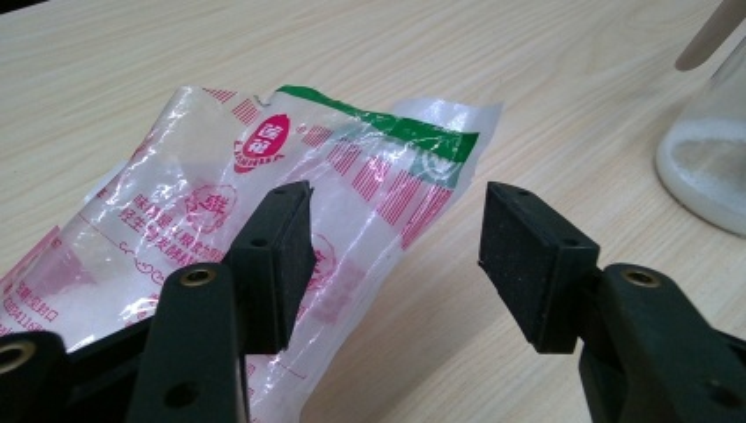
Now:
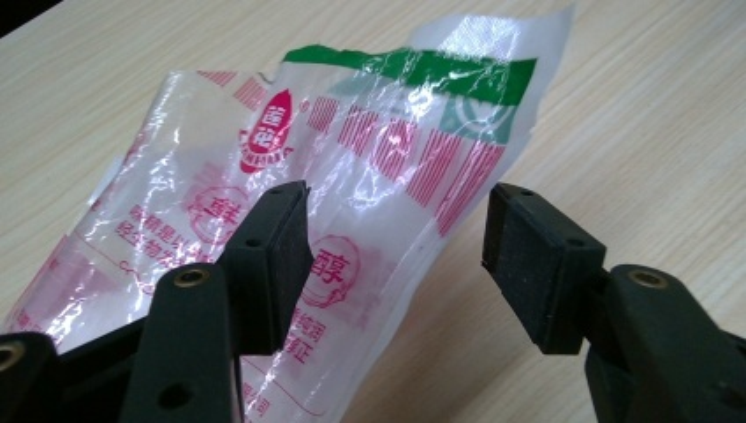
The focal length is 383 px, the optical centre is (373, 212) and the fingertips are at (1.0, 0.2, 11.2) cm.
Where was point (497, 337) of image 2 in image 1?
[435, 342]
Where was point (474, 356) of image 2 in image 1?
[416, 357]
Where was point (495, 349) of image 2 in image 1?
[433, 351]
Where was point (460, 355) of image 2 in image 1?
[404, 356]
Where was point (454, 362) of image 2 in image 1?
[400, 361]
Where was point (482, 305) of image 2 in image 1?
[429, 313]
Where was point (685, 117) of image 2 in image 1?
[576, 191]
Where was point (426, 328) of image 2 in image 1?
[381, 330]
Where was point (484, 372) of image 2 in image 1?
[424, 369]
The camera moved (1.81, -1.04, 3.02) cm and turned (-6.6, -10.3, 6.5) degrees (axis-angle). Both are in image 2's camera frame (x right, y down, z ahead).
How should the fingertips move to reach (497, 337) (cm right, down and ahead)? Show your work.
In image 1: (435, 342)
Lens distortion: small
Without the rotation = (435, 342) rotated by (6.6, 10.3, -6.5) degrees = (518, 288)
Shift in y = 288 - 337 = -49 px
Pixels from centre = 288 - 212 = 76 px
Depth = (focal length · move down - pixels from centre · move ahead) / shift = (383 · (-1.04) - 76 · 3.02) / (-49) = (-398.32 - 229.52) / (-49) = -627.84 / (-49) = 12.8 cm
Right of the camera = (x - centre x) · depth / focal length = (497 - 373) · 12.8 / 383 = 4.1 cm
Down from the camera = (y - centre y) · depth / focal length = (337 - 212) · 12.8 / 383 = 4.2 cm
From the fingertips = (right, down, depth) - fingertips = (4.1, 4.2, 12.8) - (1.0, 0.2, 11.2) = (3.1, 4.0, 1.6) cm
Is that point where the fingertips would close? no
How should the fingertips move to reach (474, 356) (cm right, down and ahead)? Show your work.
In image 1: (416, 357)
Lens distortion: small
Without the rotation = (416, 357) rotated by (6.6, 10.3, -6.5) degrees = (499, 304)
Shift in y = 304 - 356 = -52 px
Pixels from centre = 304 - 212 = 92 px
Depth = (focal length · move down - pixels from centre · move ahead) / shift = (383 · (-1.04) - 92 · 3.02) / (-52) = (-398.32 - 277.84) / (-52) = -676.16 / (-52) = 13.0 cm
Right of the camera = (x - centre x) · depth / focal length = (474 - 373) · 13.0 / 383 = 3.4 cm
Down from the camera = (y - centre y) · depth / focal length = (356 - 212) · 13.0 / 383 = 4.9 cm
From the fingertips = (right, down, depth) - fingertips = (3.4, 4.9, 13.0) - (1.0, 0.2, 11.2) = (2.4, 4.7, 1.8) cm
Is that point where the fingertips would close? no
